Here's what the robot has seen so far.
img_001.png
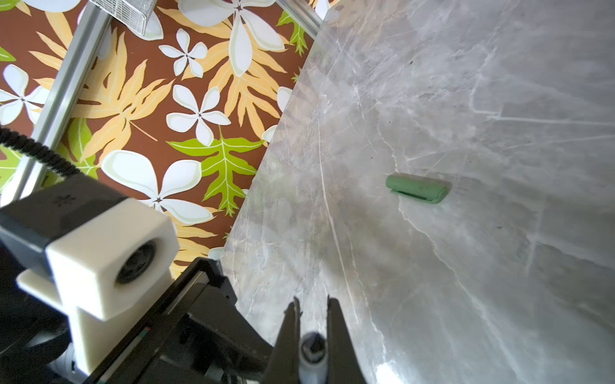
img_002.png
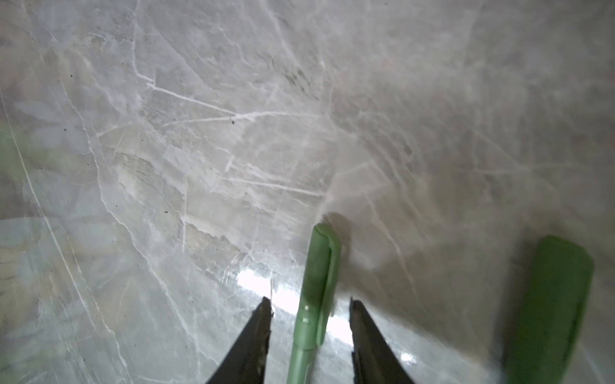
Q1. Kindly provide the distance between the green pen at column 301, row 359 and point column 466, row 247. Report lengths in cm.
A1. about 9.8 centimeters

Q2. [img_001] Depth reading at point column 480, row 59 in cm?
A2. about 20.3 centimeters

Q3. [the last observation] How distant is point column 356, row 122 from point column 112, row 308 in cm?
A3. about 24.3 centimeters

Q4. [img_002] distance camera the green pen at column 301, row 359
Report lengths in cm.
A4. about 11.7 centimeters

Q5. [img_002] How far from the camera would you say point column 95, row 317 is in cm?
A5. about 19.6 centimeters

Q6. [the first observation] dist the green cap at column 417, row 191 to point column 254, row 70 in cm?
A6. about 56.6 centimeters

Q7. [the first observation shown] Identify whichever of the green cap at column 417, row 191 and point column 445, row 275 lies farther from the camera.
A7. the green cap at column 417, row 191

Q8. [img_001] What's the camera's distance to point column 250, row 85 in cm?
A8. about 60.4 centimeters

